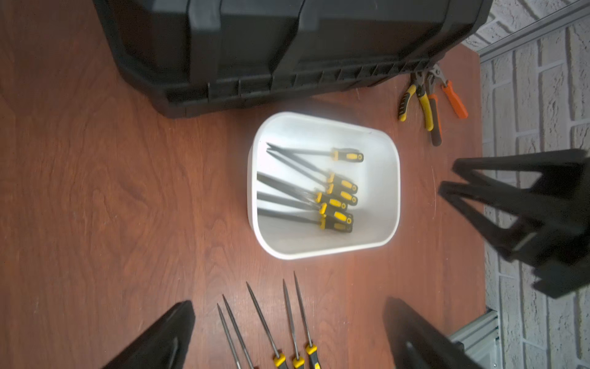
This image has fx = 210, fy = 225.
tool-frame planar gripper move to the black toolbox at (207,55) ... Left: 5.2 cm, then up: 10.0 cm
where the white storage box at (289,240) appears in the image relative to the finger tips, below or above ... Above
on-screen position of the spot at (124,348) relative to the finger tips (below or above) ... Below
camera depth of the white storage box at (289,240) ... 29.1 cm
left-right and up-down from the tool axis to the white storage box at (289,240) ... Left: 0.1 cm, then down: 10.3 cm
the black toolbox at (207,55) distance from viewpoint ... 13.0 cm
